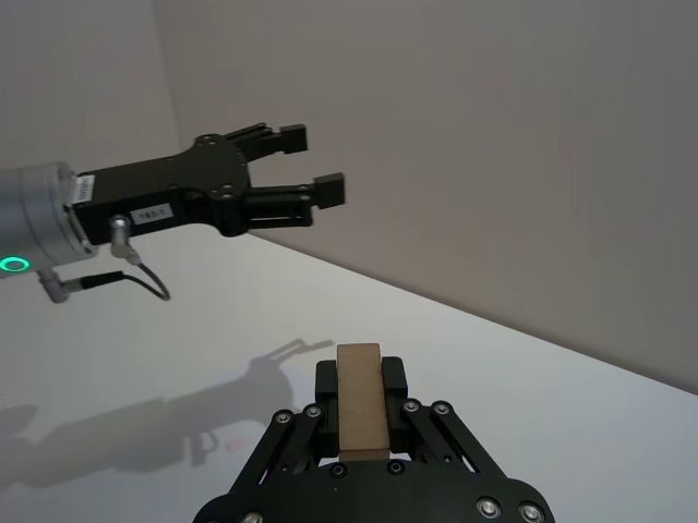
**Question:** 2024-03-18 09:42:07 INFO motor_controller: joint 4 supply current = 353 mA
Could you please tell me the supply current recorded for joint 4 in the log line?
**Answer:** The recorded supply current for joint 4 is 353 mA.

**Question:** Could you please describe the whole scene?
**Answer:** A black gripper at the bottom of the view holds a tan rectangular block between its jaws. Another black gripper, attached to a silver arm with a green light, reaches in from the left with its jaws open. Behind them are a white surface with a shadow on it and a plain, greyish wall.

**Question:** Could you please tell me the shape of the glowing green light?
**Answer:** A ring, or oval outline

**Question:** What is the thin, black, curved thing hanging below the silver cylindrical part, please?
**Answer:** A cable

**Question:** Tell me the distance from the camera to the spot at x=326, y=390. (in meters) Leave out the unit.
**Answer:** 0.152

